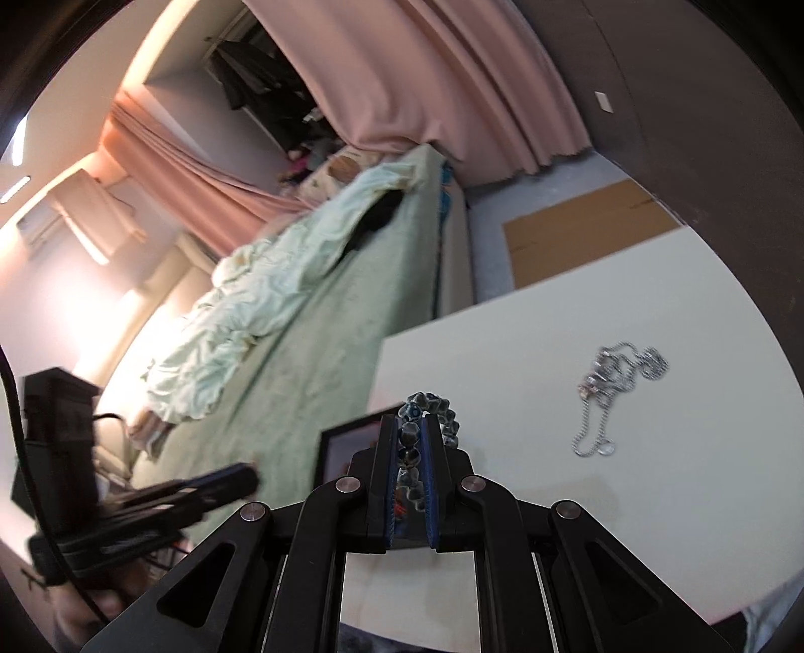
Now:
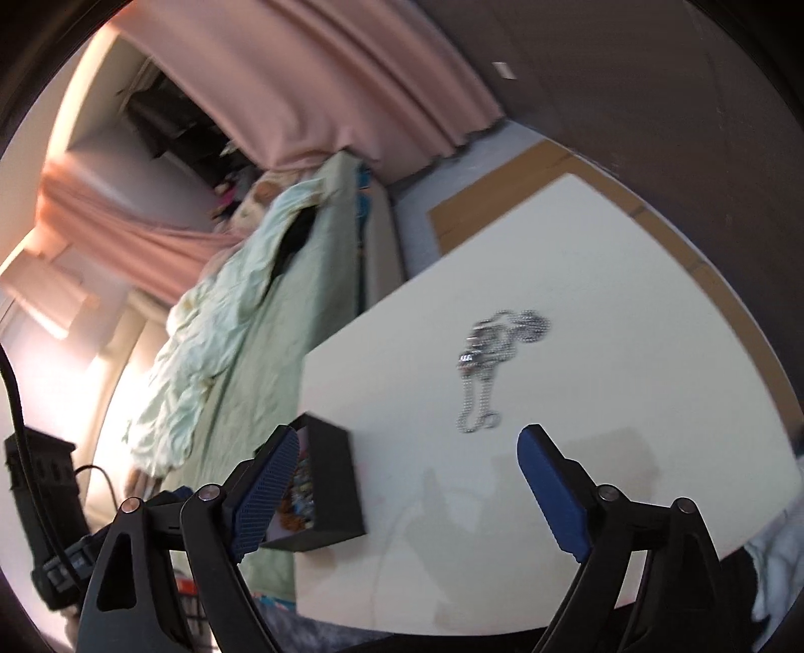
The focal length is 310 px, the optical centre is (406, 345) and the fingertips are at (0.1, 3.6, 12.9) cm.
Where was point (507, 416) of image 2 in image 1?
[623, 447]
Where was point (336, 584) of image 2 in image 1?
[376, 592]
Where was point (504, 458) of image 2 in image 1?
[621, 488]
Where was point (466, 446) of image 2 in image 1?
[578, 469]
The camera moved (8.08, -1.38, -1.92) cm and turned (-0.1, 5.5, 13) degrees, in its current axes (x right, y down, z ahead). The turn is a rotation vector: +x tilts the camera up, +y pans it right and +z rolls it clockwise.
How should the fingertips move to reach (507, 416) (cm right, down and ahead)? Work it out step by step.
Same point in image 1: (623, 447)
Lens distortion: too large to triangulate
Depth ≈ 21.2 cm
Right of the camera ≈ 7.3 cm
Down from the camera ≈ 5.1 cm
Offset = (right, down, depth) − fingertips = (7.3, 5.1, 21.2) − (0.1, 3.6, 12.9) = (7.2, 1.5, 8.3) cm
Between the fingers? no
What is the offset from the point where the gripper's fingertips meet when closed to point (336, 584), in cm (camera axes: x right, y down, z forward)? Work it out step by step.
Same point in image 1: (376, 592)
Lens distortion: too large to triangulate
Depth ≈ 22.1 cm
Right of the camera ≈ -6.5 cm
Down from the camera ≈ 22.4 cm
Offset = (right, down, depth) − fingertips = (-6.5, 22.4, 22.1) − (0.1, 3.6, 12.9) = (-6.6, 18.8, 9.2) cm
Between the fingers? no
